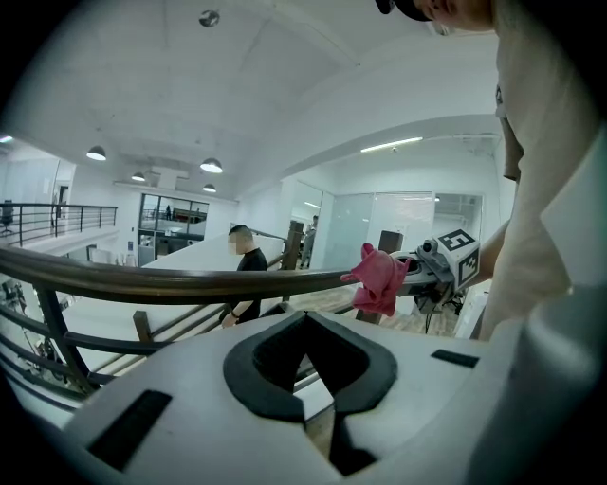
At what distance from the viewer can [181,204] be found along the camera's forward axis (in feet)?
18.48

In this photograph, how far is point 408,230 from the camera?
8.262 feet

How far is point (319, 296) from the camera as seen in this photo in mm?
2779

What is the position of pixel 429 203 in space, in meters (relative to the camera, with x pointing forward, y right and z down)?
(2.210, 2.371, -0.752)

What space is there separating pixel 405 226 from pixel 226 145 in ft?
17.58

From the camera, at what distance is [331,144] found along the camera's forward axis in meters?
1.54

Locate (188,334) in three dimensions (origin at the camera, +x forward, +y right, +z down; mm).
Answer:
(1436, -1612, 1278)

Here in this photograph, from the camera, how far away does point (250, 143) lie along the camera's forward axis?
3595 millimetres

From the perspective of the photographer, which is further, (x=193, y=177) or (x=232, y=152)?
(x=193, y=177)

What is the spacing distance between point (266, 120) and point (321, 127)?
1983mm

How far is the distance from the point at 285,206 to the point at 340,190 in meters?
1.77

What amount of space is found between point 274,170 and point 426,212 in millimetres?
3137

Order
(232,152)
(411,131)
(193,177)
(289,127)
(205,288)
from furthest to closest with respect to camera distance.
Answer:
1. (193,177)
2. (232,152)
3. (289,127)
4. (411,131)
5. (205,288)

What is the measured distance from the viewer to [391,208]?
9.275ft

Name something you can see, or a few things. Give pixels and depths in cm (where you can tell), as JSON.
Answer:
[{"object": "cloth", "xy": [380, 280], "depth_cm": 17.8}, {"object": "handrail", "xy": [171, 284]}]

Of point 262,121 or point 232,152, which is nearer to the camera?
point 262,121

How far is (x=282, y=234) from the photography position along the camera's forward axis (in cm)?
324.3

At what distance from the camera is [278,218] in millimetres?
3160
